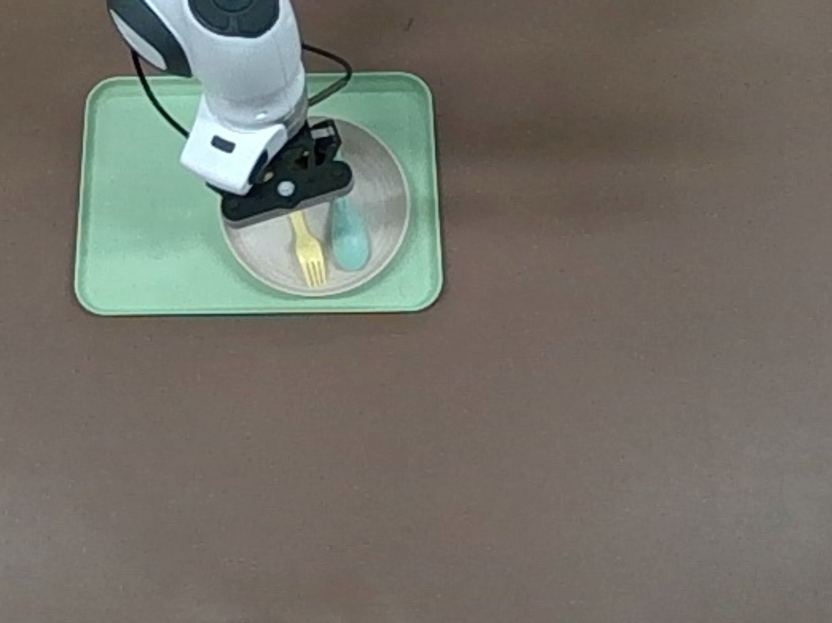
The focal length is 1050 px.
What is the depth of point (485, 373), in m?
1.062
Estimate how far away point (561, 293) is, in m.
1.091
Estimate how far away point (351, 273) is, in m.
1.087
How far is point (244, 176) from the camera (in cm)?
88.7
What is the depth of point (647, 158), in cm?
114.0
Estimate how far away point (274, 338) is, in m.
1.079
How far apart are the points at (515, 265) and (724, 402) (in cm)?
24.2
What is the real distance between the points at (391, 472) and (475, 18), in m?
0.514
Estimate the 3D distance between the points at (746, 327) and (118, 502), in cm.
65.7
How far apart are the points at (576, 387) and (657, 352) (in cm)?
9.1
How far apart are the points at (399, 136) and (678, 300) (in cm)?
33.5
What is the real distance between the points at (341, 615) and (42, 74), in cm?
65.1
